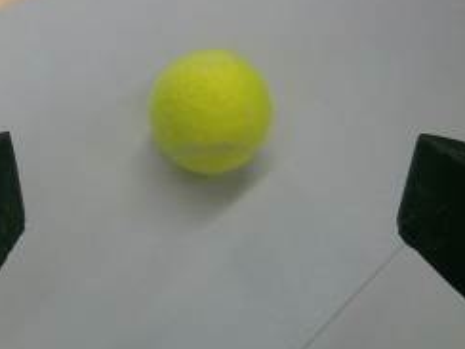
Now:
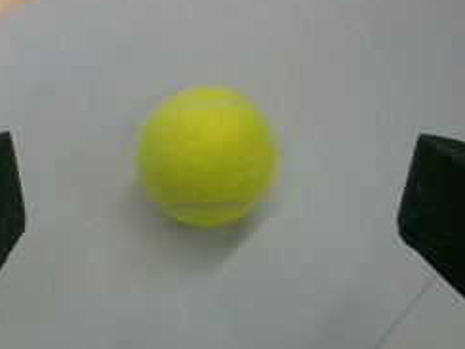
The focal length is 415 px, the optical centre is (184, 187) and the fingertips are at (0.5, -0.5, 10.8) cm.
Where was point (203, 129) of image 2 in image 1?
[209, 80]
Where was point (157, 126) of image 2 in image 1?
[169, 79]
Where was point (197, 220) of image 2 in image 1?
[203, 167]
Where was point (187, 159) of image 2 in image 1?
[195, 105]
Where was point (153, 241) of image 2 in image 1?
[162, 190]
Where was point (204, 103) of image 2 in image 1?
[211, 59]
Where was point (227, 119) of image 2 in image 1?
[230, 72]
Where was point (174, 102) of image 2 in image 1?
[185, 60]
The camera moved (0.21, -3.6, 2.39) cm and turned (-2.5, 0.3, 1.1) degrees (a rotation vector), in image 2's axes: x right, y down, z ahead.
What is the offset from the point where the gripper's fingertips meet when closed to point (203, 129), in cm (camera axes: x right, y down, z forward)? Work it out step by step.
Same point in image 1: (209, 80)
Lens distortion: small
With the camera's turn undone = (209, 80) rotated by (2.5, -0.3, -1.1) degrees = (205, 60)
Disparity in y = 60 − 129 = -69 px
Pixels from centre = 60 − 187 = -127 px
Depth = (focal length × move down − pixels from centre × move ahead) ÷ disparity = (415 × (-3.6) − (-127) × 2.39) ÷ (-69) = (-1494 − (-303.53)) ÷ (-69) = -1190.47 ÷ (-69) = 17.3 cm
Right of the camera = (x − centre x) × depth ÷ focal length = (203 − 184) × 17.3 ÷ 415 = 0.8 cm
Down from the camera = (y − centre y) × depth ÷ focal length = (129 − 187) × 17.3 ÷ 415 = -2.4 cm
From the fingertips = (right, down, depth) − fingertips = (0.8, -2.4, 17.3) − (0.5, -0.5, 10.8) = (0.3, -1.9, 6.5) cm
Between the fingers? no
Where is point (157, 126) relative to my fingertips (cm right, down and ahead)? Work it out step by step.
Same point in image 1: (169, 79)
Lens distortion: small
With the camera's turn undone = (169, 79) rotated by (2.5, -0.3, -1.1) degrees = (164, 60)
Disparity in y = 60 − 126 = -66 px
Pixels from centre = 60 − 187 = -127 px
Depth = (focal length × move down − pixels from centre × move ahead) ÷ disparity = (415 × (-3.6) − (-127) × 2.39) ÷ (-66) = (-1494 − (-303.53)) ÷ (-66) = -1190.47 ÷ (-66) = 18.0 cm
Right of the camera = (x − centre x) × depth ÷ focal length = (157 − 184) × 18.0 ÷ 415 = -1.2 cm
Down from the camera = (y − centre y) × depth ÷ focal length = (126 − 187) × 18.0 ÷ 415 = -2.6 cm
From the fingertips = (right, down, depth) − fingertips = (-1.2, -2.6, 18.0) − (0.5, -0.5, 10.8) = (-1.7, -2.1, 7.2) cm
Between the fingers? no
